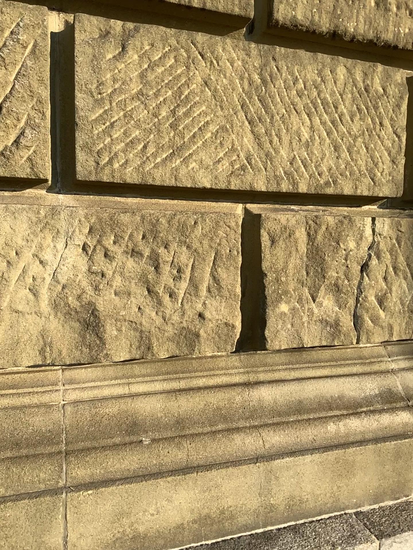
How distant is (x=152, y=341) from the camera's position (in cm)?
134

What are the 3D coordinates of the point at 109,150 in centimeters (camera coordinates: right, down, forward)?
(-26, -33, 126)

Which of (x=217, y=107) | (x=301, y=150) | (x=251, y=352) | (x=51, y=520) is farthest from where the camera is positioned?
(x=251, y=352)

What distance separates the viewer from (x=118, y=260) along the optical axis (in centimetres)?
130

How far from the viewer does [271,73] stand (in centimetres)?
140

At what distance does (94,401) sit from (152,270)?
1.38 ft

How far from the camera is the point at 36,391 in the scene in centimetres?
130

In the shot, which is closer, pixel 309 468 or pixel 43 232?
pixel 43 232

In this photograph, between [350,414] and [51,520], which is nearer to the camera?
[51,520]

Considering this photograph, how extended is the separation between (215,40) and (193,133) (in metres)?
0.28

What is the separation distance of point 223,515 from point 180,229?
0.85m

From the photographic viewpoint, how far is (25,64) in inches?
46.1

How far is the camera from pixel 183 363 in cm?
147

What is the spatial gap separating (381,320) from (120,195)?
98 centimetres

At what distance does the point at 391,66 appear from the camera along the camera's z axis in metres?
1.56

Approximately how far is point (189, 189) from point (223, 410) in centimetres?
69

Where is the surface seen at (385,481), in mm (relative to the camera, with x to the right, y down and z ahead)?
(604, 716, 1538)

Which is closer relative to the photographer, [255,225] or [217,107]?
[217,107]

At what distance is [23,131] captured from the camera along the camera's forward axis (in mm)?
1183

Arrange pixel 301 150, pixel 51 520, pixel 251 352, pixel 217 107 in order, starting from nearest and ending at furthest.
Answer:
pixel 51 520 → pixel 217 107 → pixel 301 150 → pixel 251 352

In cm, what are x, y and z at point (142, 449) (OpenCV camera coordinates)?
(-18, 50, 127)

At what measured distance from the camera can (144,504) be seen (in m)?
1.26

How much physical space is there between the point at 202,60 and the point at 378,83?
63cm
